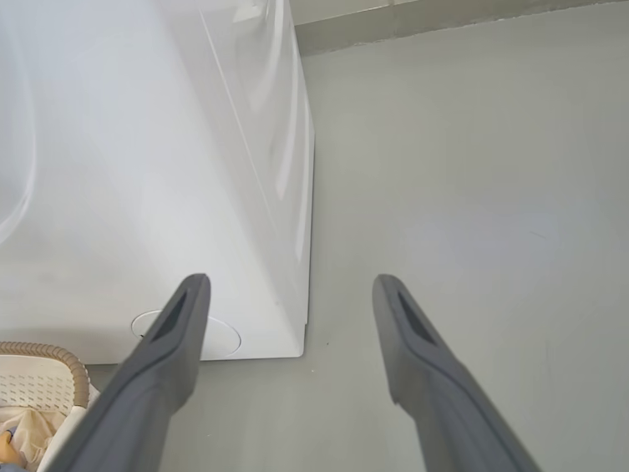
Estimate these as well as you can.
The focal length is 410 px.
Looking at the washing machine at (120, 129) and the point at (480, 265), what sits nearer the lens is the washing machine at (120, 129).
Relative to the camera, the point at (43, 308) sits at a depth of 350 millimetres.
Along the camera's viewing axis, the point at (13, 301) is 342 millimetres out.
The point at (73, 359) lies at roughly 319 millimetres from the camera.
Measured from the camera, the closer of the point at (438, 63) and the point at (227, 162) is the point at (227, 162).
